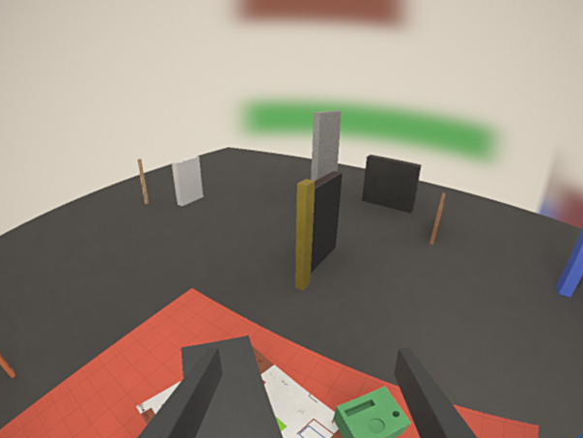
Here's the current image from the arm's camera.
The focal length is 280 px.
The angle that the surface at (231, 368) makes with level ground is 0 deg.
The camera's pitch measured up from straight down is 64 deg.
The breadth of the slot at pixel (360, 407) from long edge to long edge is 1.0 cm.
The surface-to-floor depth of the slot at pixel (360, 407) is 1.4 cm.
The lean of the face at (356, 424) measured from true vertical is 90 deg.
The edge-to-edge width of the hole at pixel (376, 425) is 2.3 cm.
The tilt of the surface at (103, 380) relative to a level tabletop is 0 deg.
